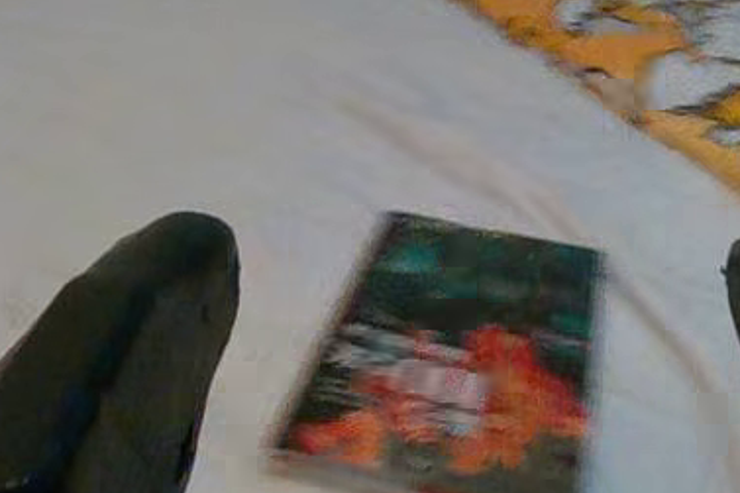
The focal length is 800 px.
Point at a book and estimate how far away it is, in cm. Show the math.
Location: (456, 370)
Opposite edges: (334, 316), (590, 404)
Size in the image = √((590 − 334)² + (404 − 316)²) = 271 px
True size ≈ 14.3 cm
Depth = focal length × true size ÷ size in the image = 800 × 14.3 ÷ 271 = 42.2 cm
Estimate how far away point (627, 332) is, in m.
0.446
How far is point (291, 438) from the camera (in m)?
0.365
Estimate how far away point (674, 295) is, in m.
0.476
